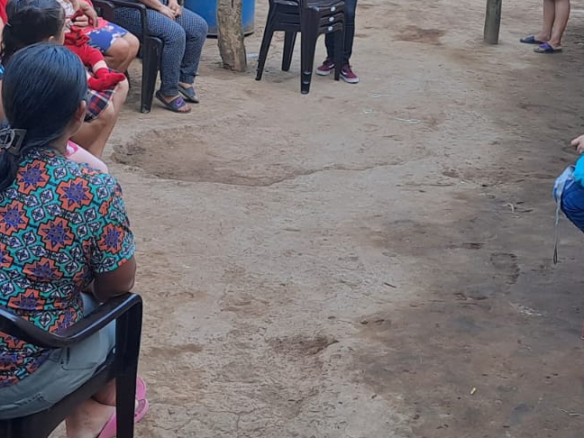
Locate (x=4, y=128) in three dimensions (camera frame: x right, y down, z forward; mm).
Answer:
(-737, -238, 2534)

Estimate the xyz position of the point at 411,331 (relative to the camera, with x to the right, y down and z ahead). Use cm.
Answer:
(44, 41, 358)

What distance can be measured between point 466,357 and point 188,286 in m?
1.19

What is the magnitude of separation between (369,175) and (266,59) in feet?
7.55

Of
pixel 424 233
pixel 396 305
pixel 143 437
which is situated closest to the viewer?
pixel 143 437

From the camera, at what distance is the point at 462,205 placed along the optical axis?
191 inches

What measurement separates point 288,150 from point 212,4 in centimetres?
266

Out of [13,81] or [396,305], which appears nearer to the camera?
[13,81]

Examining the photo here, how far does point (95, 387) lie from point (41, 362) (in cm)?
22

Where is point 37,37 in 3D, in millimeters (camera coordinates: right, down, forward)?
(-935, -672, 3569)

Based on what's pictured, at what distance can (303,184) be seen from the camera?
515 cm

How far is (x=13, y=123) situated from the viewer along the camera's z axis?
2240 millimetres

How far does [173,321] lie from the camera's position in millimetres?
3655

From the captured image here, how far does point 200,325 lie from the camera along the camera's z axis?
11.9 ft

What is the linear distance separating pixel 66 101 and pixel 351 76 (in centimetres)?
506

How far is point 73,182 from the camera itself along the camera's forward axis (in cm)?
223

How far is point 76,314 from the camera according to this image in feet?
7.83

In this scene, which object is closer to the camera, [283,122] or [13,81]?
[13,81]

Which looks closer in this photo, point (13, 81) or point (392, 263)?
point (13, 81)

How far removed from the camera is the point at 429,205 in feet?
15.9

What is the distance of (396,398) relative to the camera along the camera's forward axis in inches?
123

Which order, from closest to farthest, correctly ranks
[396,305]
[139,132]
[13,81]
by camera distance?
1. [13,81]
2. [396,305]
3. [139,132]

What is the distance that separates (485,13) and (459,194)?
16.1ft
